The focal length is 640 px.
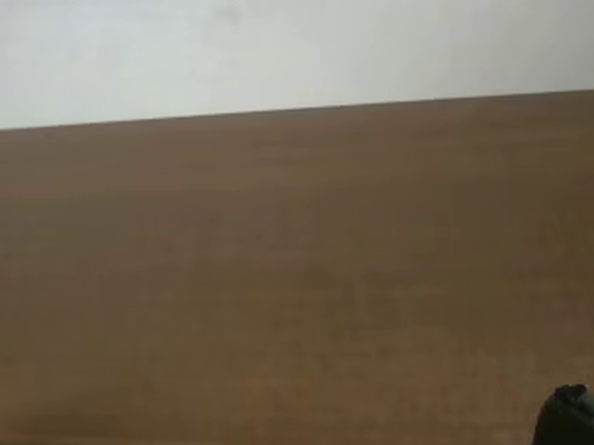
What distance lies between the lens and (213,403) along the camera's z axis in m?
0.317

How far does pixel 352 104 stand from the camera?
62.1 cm

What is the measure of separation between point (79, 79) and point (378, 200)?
33.1 cm

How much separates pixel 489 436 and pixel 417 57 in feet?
1.291

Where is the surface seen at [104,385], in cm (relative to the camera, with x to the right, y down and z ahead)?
(-10.1, 8.5, 33.0)

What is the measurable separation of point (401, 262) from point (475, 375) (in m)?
0.097

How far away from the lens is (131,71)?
601 millimetres

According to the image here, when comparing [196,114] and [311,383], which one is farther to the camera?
[196,114]

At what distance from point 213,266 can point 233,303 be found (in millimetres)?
40

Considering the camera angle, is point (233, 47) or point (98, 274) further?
point (233, 47)

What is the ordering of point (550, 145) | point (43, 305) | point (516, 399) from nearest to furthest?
point (516, 399)
point (43, 305)
point (550, 145)

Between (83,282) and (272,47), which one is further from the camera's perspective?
(272,47)

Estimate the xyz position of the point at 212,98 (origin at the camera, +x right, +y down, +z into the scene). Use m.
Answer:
(-0.085, -0.123, 0.618)

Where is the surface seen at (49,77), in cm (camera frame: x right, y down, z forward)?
(-24.6, -14.5, 60.4)

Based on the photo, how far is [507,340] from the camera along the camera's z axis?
0.342 m

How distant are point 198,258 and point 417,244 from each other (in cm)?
14.3

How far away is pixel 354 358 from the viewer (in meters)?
0.338

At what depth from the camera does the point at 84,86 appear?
1.999ft

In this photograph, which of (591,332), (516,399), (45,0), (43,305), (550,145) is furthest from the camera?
(45,0)

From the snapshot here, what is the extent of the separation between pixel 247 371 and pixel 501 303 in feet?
0.482

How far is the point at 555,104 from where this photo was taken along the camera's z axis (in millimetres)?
588

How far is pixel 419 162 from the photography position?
511 millimetres

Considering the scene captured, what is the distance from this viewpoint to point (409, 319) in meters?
0.360
